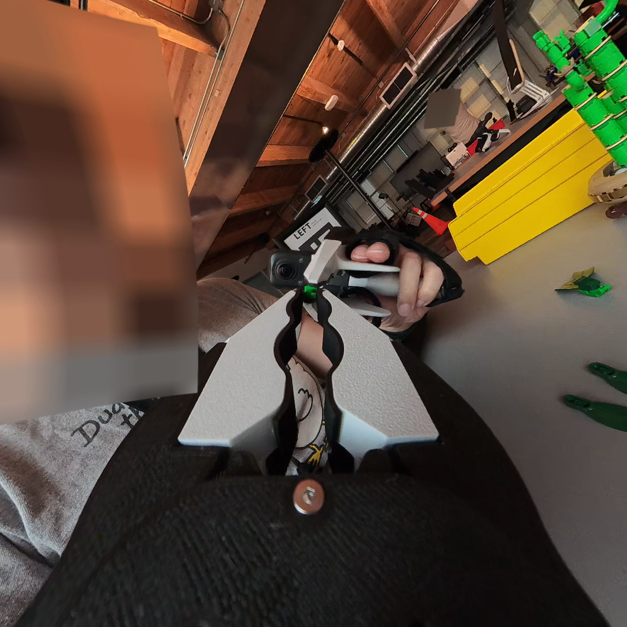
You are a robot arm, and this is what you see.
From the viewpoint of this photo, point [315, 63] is 410 centimetres away.
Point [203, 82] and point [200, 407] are 390 centimetres apart.
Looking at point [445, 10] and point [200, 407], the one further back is point [445, 10].
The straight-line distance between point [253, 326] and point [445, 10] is 758 centimetres.
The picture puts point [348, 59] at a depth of 459 centimetres.
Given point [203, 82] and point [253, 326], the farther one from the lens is point [203, 82].
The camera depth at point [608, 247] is 27 centimetres.
